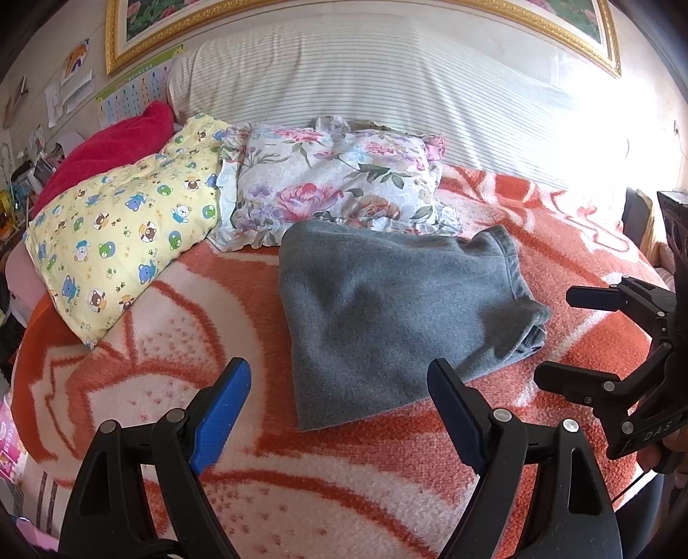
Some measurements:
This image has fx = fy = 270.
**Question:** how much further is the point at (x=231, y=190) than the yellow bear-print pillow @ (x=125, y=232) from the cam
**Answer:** About 0.132 m.

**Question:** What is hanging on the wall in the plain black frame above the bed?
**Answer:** The frame is gold, not black; it holds a floral picture.

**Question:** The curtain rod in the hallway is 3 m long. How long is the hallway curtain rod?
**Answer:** 3 m

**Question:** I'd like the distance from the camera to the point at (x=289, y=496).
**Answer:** About 0.180 m.

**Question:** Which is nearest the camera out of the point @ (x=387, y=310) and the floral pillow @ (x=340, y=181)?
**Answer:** The point @ (x=387, y=310).

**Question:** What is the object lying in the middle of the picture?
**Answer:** A folded grey piece of cloth.

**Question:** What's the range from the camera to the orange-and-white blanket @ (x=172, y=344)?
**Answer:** About 0.299 m.

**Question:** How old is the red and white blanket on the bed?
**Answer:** Can't tell from the photo.

